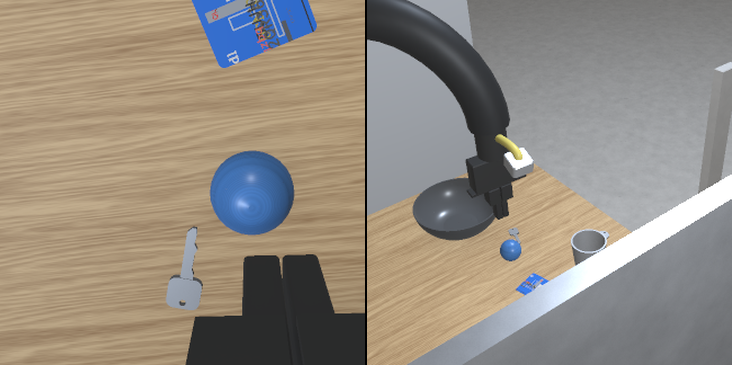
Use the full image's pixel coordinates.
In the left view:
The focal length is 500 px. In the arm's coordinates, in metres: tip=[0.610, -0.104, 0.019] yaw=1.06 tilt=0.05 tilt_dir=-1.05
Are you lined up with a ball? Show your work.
Ball: at (253, 192)
Going straight down, the gripper lands at: (275, 199)
Offset right in the picture ≈ -0.011 m
Offset up in the picture ≈ 0.004 m
Picture right, in the arm's axes = (cos(yaw), sin(yaw)) = (cos(1.06), sin(1.06)) = (0.489, 0.872)
Picture up, in the arm's axes = (-sin(yaw), cos(yaw)) = (-0.872, 0.489)
Move = offset right × picture right + offset up × picture up = -0.011 × (0.489, 0.872) + 0.004 × (-0.872, 0.489) = (-0.009, -0.008) m
Goal = tip + move = (0.610, -0.104) + (-0.009, -0.008) = (0.601, -0.112) m
Length of the move = √((-0.009)² + (-0.008)²) = 0.012 m
Lined up (within 0.02 m)? 0.012 < 0.02, so yes
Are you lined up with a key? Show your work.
Key: at (186, 280)
Going straight down, the gripper lands at: (275, 199)
Offset right in the picture ≈ -0.051 m
Offset up in the picture ≈ -0.063 m
Picture right, in the arm's axes = (cos(yaw), sin(yaw)) = (cos(1.06), sin(1.06)) = (0.489, 0.872)
Picture up, in the arm's axes = (-sin(yaw), cos(yaw)) = (-0.872, 0.489)
Move = offset right × picture right + offset up × picture up = -0.051 × (0.489, 0.872) + (-0.063) × (-0.872, 0.489) = (0.030, -0.075) m
Goal = tip + move = (0.610, -0.104) + (0.030, -0.075) = (0.640, -0.179) m
Length of the move = √(0.030² + (-0.075)²) = 0.081 m
Lined up (within 0.02 m)? 0.081 ≥ 0.02, so no
